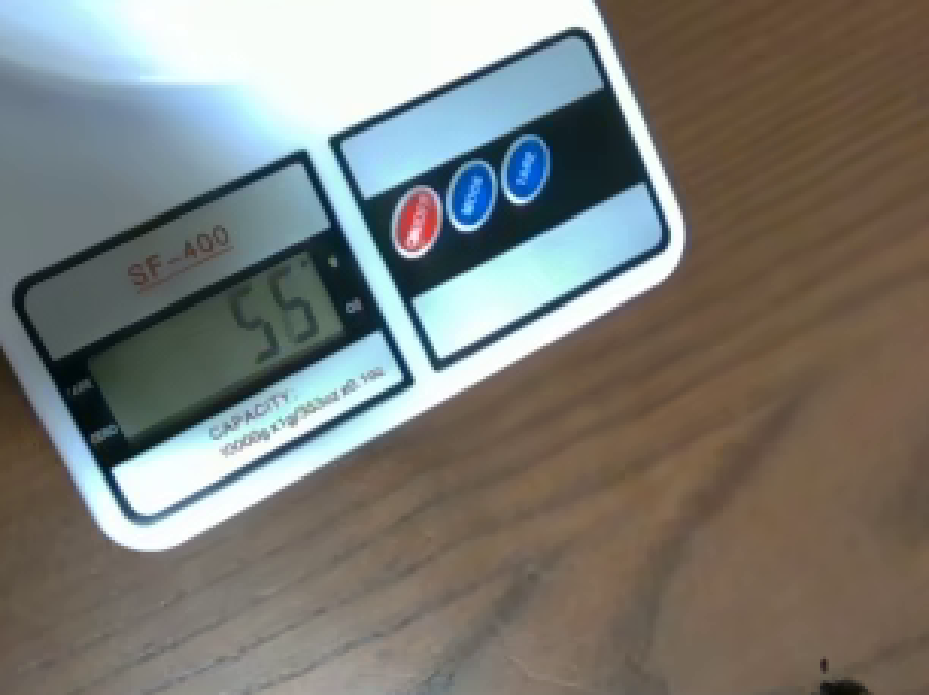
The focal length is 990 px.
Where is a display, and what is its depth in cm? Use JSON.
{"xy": [217, 347], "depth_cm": 20.4}
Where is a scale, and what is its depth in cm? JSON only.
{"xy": [289, 180], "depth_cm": 20.7}
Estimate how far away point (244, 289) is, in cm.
20.5
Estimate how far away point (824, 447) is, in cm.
25.5
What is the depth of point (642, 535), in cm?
24.3
